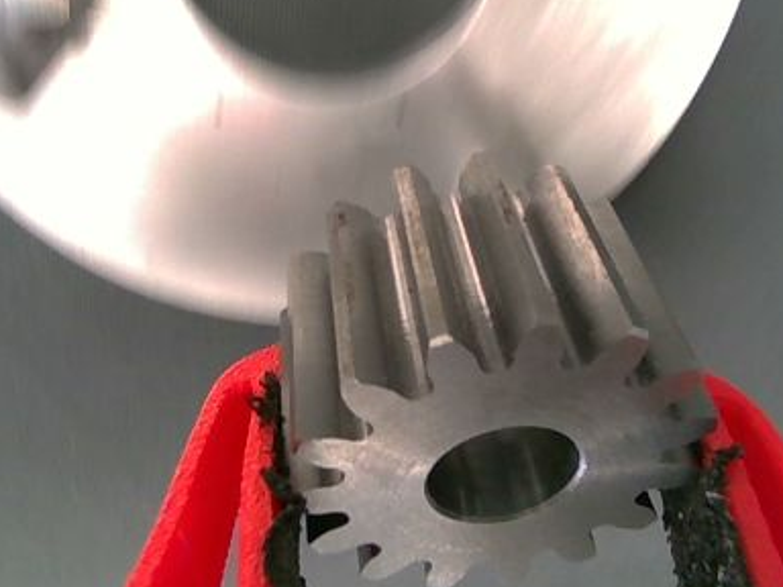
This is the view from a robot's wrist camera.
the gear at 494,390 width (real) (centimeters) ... 3.6
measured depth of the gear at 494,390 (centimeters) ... 7.0
